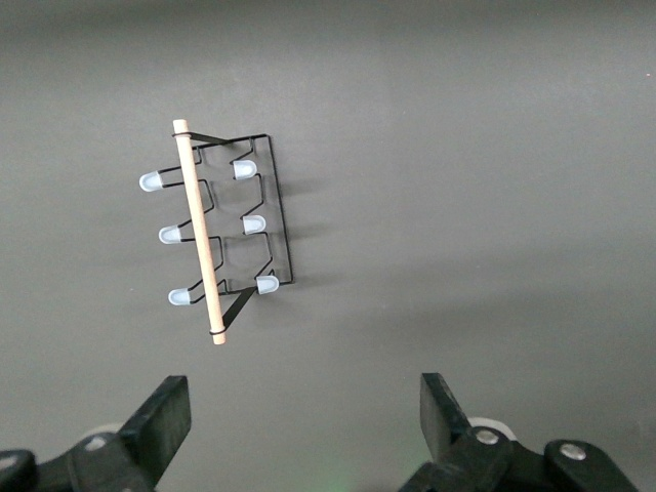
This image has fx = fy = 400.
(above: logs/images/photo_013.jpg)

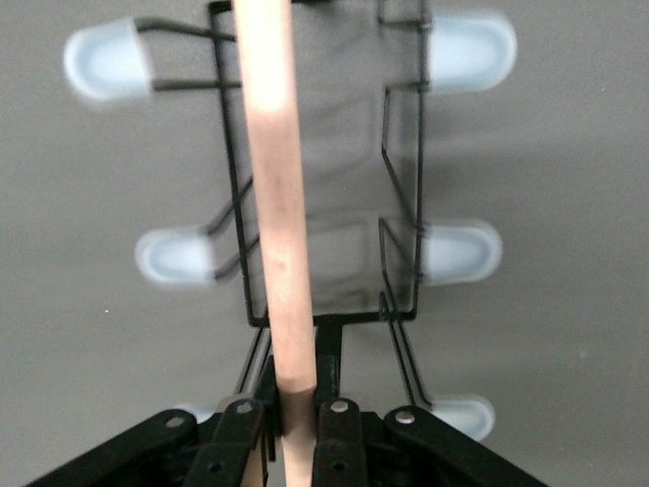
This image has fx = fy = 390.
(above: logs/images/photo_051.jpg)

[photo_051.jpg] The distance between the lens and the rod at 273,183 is 4.2 in.
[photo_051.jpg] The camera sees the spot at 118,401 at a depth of 14.4 in.
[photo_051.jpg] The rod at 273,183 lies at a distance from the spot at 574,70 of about 9.7 in.
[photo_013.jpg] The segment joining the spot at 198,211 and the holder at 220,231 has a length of 7.4 in.
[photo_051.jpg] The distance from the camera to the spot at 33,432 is 15.2 in.
